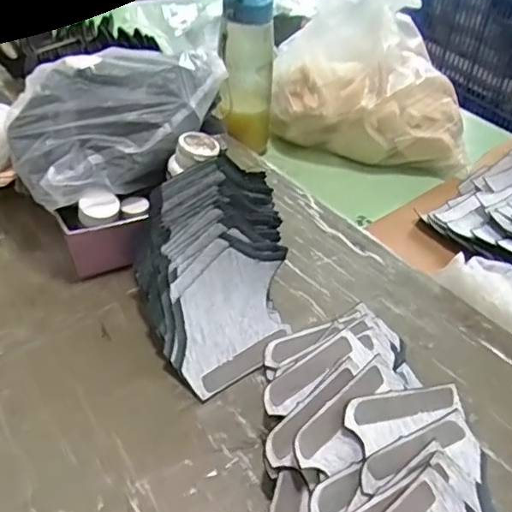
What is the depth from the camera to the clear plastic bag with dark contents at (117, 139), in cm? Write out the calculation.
Opposite edges: (7, 122), (226, 74)
True span across the view: about 22.1 cm
Span in pixels = sqrt((226 - 7)^2 + (122 - 74)^2) = 224 px
Focal length: about 580 px
Distance = focal length * true span / span in pixels = 580 * 22.1 / 224 = 57.2 cm
